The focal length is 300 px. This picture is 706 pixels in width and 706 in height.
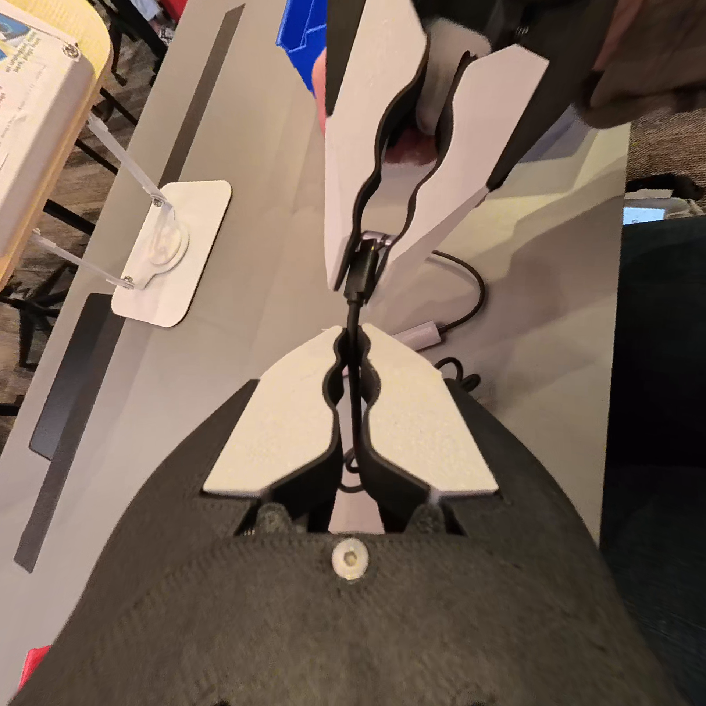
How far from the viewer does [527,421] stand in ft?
0.746

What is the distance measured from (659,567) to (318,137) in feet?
1.759

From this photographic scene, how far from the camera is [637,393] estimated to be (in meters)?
0.269

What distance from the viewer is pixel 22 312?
1.553 metres

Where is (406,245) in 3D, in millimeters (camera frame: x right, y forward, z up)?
(21, 117, 42)

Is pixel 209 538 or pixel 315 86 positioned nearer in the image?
pixel 209 538

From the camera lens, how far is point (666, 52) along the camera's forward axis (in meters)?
0.161

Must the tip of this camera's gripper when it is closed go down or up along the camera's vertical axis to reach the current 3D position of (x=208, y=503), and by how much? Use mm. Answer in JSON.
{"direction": "down", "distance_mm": 42}

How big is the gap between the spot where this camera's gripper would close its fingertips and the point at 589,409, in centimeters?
19.4

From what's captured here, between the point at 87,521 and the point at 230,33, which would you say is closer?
the point at 87,521

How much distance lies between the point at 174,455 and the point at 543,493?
0.083 metres

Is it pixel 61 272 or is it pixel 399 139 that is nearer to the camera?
pixel 399 139

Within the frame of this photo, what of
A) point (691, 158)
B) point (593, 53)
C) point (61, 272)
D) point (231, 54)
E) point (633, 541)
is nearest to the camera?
point (593, 53)

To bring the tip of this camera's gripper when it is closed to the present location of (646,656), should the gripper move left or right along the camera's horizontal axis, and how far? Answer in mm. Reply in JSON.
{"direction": "right", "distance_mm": 42}

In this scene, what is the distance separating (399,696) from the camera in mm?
37

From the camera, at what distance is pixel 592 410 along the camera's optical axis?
0.705ft

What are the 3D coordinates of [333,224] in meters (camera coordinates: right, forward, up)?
(-0.008, 0.121, 0.053)

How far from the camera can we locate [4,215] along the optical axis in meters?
0.253

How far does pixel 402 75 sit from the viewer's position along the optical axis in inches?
4.09

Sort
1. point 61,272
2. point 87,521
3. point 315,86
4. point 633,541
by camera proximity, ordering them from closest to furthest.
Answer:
1. point 315,86
2. point 633,541
3. point 87,521
4. point 61,272

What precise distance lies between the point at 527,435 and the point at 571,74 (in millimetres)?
209

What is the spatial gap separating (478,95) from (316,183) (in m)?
0.303

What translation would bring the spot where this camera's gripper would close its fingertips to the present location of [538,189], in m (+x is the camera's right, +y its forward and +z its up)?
(0.167, 0.125, 0.137)

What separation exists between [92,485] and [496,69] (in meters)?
0.544

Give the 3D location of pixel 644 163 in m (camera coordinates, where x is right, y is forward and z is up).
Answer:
(0.851, 0.864, 0.552)

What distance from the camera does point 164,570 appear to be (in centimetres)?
5.1

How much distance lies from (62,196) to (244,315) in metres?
2.995
